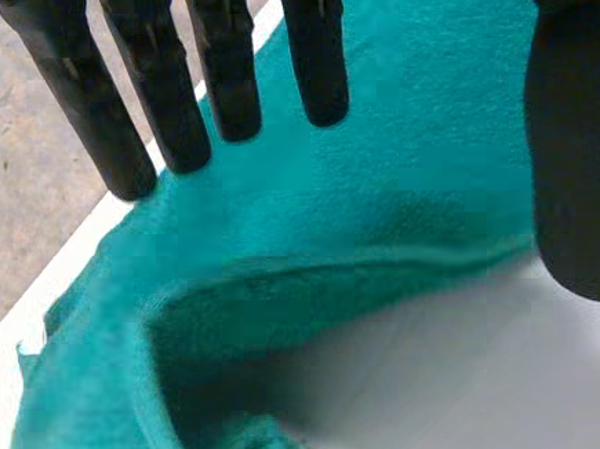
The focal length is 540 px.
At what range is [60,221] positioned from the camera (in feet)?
2.065

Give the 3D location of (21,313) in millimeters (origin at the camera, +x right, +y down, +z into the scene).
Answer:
(-292, 94, 566)

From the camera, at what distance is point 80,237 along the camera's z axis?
60.2 centimetres

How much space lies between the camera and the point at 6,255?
607 mm

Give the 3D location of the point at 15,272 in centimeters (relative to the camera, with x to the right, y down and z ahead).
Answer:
(-32.1, 5.4, 61.3)

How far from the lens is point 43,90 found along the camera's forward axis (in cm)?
60.6

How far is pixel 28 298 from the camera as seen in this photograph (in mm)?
589

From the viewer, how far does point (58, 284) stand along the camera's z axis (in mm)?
543

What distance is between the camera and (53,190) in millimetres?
622

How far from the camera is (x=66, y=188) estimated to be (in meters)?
0.629

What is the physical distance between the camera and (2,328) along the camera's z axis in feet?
1.915
